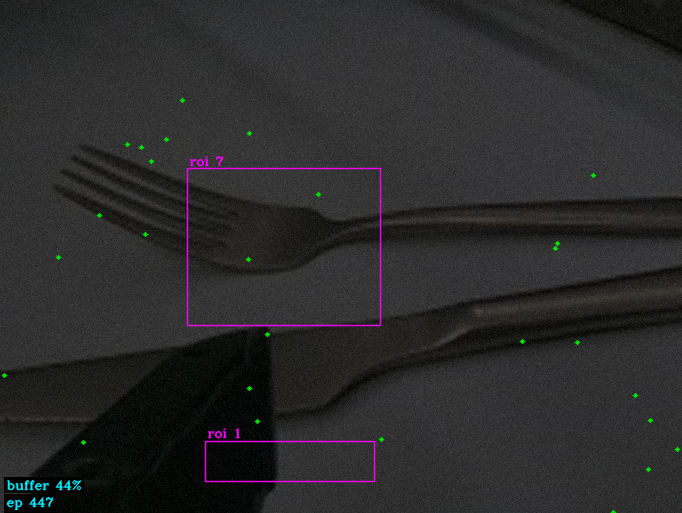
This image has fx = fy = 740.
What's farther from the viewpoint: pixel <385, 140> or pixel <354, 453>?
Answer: Pixel <385, 140>
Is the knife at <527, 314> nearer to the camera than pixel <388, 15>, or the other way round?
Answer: The knife at <527, 314>
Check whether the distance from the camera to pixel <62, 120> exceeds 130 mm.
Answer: Yes
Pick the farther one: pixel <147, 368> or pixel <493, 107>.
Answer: Pixel <493, 107>
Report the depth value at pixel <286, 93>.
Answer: 246 mm
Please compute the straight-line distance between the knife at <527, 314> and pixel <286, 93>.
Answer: 126 mm
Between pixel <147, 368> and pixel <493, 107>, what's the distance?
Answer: 120 mm
